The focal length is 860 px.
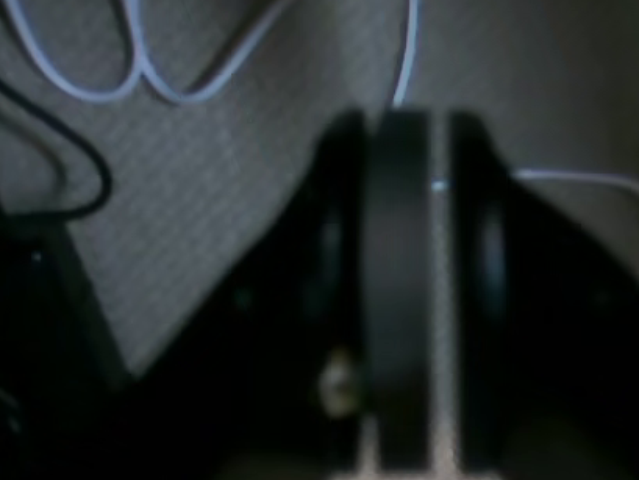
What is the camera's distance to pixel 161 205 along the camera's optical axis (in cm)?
66.4

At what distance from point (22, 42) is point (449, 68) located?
0.985 feet

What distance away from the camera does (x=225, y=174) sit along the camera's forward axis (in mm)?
659

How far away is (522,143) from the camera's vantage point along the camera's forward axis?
0.667 meters

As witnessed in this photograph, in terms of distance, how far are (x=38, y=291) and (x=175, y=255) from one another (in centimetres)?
10.5

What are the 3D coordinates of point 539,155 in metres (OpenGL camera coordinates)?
(0.179, 0.068, -0.671)

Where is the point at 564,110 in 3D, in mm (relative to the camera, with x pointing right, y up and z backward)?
(196, 103, -660)

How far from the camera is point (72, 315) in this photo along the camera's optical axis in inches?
24.82

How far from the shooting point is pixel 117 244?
26.43 inches

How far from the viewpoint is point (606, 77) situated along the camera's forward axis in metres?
0.654

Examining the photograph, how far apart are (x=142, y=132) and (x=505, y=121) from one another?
273 millimetres

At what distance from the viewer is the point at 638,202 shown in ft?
2.267

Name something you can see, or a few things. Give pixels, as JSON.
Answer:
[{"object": "white cable", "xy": [133, 32]}]

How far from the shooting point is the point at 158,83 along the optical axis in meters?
0.632
